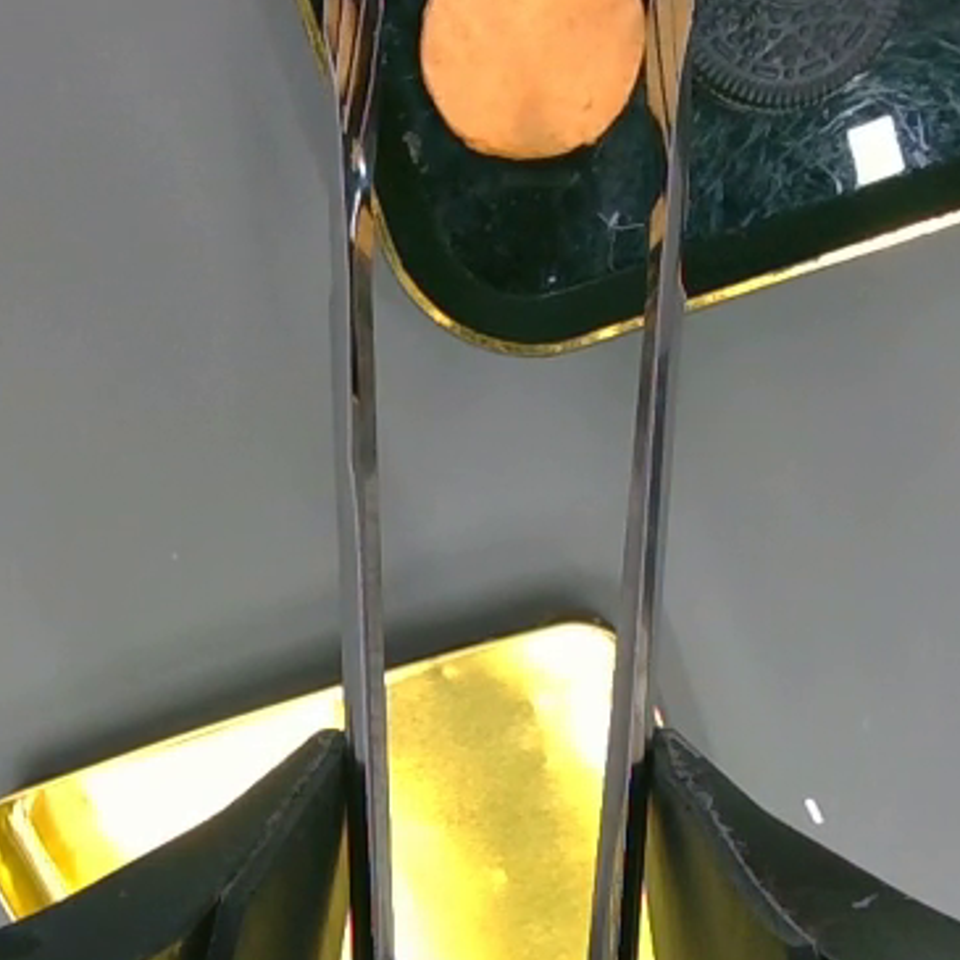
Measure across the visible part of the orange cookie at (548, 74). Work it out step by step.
True size ≈ 4.2 cm
Endpoints: (422, 74), (640, 74)
Size in pixels = 640 − 422 = 218 px
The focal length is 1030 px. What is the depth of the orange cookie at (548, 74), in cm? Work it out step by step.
Distance = focal length × true size ÷ size in pixels = 1030 × 4.2 ÷ 218 = 19.8 cm
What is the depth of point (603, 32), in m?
0.194
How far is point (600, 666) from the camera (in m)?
0.249
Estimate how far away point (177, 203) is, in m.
0.217
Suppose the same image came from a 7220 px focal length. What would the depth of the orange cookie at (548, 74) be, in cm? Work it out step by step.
Distance = focal length × true size ÷ size in pixels = 7220 × 4.2 ÷ 218 = 139.1 cm
